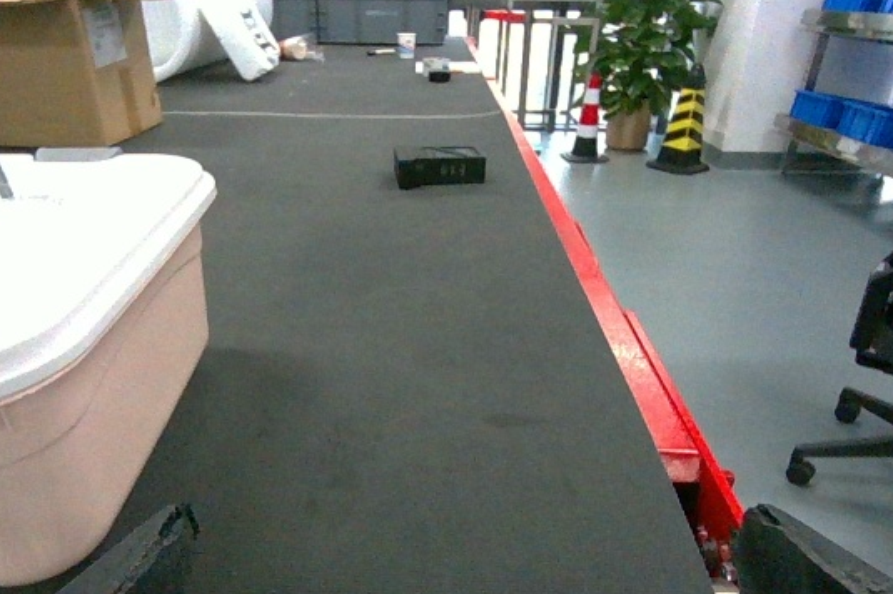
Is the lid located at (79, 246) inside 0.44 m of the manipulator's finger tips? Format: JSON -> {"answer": true}
